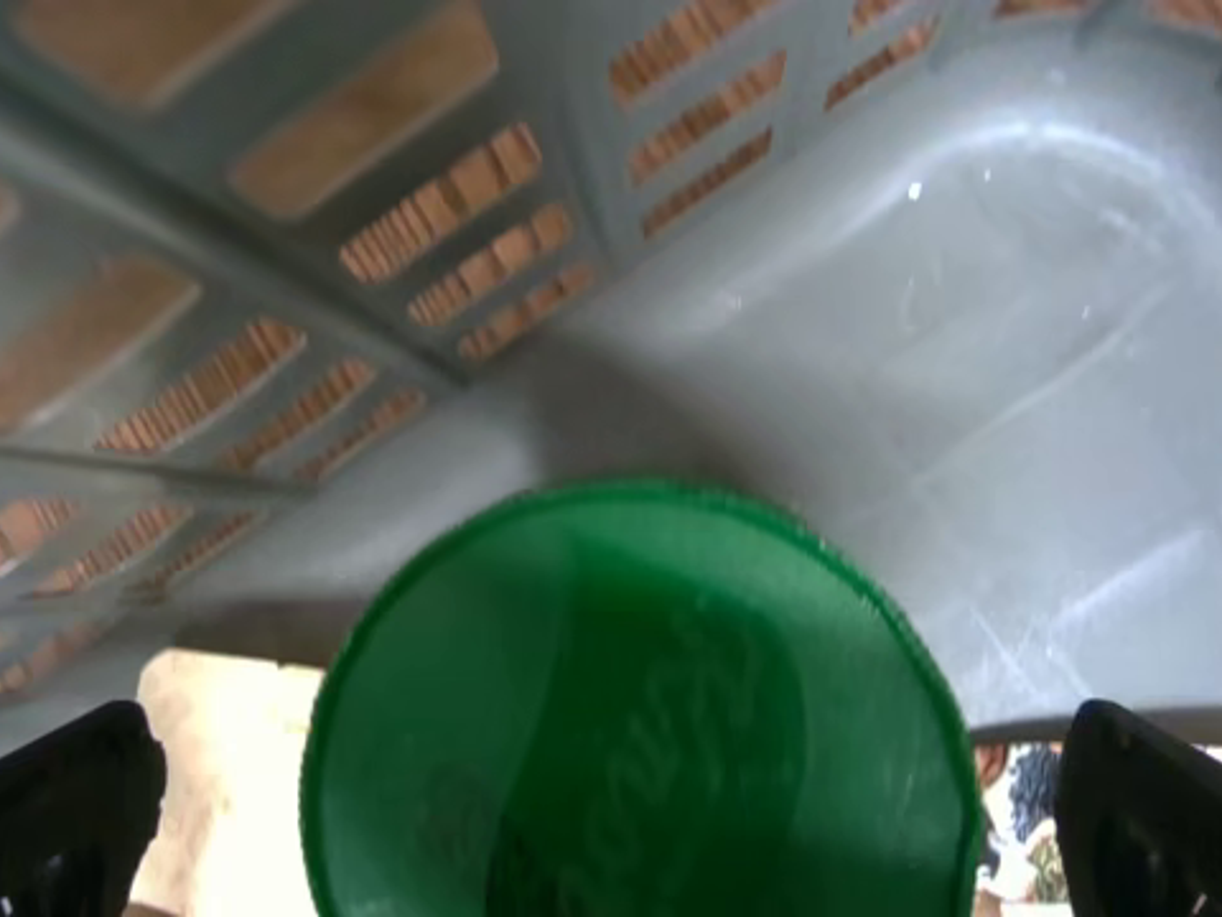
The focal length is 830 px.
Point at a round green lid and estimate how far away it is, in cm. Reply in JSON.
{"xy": [640, 727], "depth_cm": 8.0}
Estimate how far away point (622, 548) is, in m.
0.08
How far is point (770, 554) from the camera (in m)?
0.08
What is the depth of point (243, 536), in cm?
15.8
